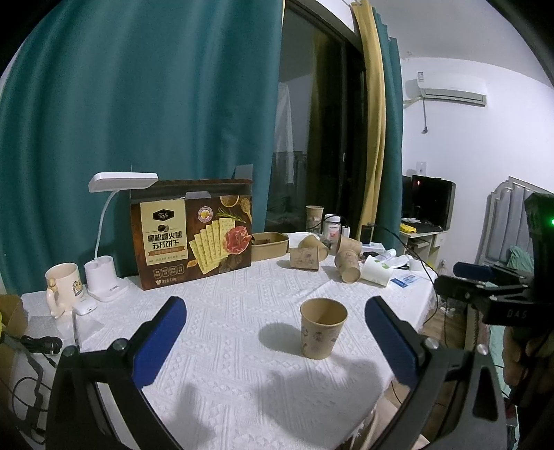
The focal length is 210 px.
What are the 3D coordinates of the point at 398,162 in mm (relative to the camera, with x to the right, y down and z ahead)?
(761, -453, 1094)

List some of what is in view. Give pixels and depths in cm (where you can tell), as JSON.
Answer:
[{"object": "tablecloth", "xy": [235, 312], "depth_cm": 42.4}, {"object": "white wall", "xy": [461, 145]}]

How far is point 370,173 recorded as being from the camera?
1.125 m

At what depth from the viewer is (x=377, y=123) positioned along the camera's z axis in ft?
3.332

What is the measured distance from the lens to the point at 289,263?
67.6 cm

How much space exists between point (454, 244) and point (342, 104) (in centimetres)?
170.3

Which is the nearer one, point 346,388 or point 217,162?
point 346,388

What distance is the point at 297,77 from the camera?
4.429ft

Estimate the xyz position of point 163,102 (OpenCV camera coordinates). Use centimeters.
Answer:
(-30.4, -36.5, 44.1)

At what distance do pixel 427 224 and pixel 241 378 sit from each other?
6.185 feet

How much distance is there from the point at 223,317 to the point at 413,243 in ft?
4.736

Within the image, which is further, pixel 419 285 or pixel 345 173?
pixel 345 173

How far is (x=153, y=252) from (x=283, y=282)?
0.343 meters

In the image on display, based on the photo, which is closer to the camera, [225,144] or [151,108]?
[151,108]

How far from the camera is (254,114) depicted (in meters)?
0.596

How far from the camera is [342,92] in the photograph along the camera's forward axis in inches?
45.03

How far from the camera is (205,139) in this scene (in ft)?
1.948

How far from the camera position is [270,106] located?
59.5cm
